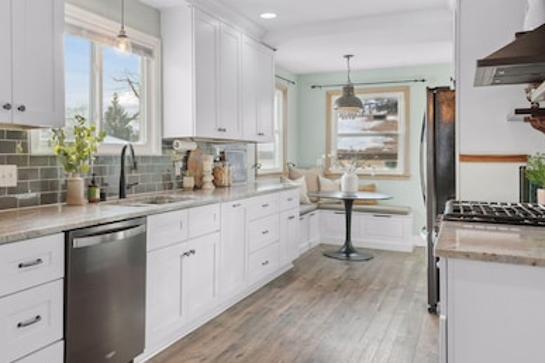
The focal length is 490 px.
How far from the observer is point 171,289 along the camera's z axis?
294 cm

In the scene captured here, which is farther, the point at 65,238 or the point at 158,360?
the point at 158,360

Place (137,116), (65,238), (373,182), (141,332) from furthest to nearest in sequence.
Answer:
(373,182), (137,116), (141,332), (65,238)

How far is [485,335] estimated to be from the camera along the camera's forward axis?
1.60m

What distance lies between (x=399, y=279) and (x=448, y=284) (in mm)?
3295

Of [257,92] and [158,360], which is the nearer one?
[158,360]

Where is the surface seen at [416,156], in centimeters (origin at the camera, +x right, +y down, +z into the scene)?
(191, -34, 688)

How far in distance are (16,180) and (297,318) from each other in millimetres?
2153

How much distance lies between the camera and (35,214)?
2.35 metres

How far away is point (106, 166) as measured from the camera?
10.8 ft

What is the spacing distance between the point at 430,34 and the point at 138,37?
284 centimetres

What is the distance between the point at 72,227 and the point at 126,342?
779 mm

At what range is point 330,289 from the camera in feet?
14.5

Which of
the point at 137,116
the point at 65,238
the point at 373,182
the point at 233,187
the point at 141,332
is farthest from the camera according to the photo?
the point at 373,182

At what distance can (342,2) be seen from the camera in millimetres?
4173

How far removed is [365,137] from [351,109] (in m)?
0.98

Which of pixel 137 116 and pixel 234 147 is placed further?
pixel 234 147

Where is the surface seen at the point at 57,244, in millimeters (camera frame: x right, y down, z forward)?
(-936, 273, 2027)

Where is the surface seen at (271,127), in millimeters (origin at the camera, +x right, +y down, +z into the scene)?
(-29, -594, 5322)

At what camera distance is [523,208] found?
282cm

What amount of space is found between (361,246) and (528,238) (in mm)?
4509

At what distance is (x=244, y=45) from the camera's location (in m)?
4.64

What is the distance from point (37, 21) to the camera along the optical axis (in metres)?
2.27
